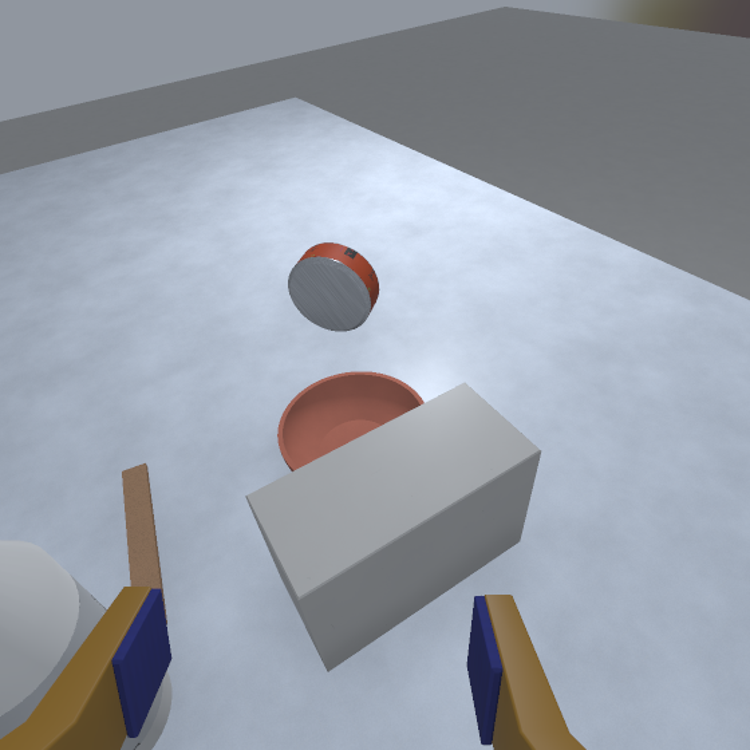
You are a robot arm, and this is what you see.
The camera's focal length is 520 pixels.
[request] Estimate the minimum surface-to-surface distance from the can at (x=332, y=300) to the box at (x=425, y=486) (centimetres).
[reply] 18.0 cm
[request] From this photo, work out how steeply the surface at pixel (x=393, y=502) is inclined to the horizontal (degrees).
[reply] 0 degrees
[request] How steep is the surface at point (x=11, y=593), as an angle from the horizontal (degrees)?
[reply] 62 degrees
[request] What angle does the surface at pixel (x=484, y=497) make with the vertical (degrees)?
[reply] 0 degrees
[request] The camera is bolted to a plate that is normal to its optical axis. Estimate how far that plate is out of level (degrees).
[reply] 47 degrees
